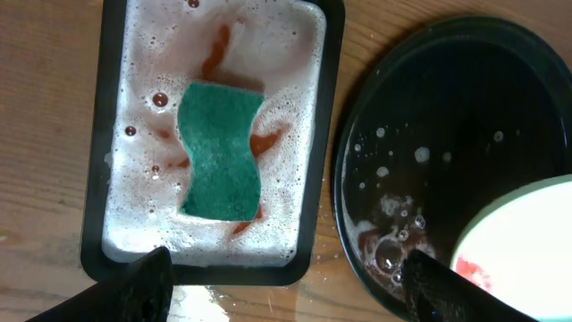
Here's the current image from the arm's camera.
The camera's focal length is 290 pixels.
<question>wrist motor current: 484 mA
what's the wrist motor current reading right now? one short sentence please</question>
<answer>the wrist motor current is 484 mA.</answer>
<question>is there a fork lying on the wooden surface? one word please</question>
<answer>no</answer>
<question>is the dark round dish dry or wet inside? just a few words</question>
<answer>wet, with some suds</answer>
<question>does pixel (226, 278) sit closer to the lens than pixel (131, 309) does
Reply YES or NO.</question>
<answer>NO</answer>
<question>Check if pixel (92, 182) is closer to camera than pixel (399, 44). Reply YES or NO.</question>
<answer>YES</answer>
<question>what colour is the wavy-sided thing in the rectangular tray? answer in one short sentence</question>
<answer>it's dark green.</answer>
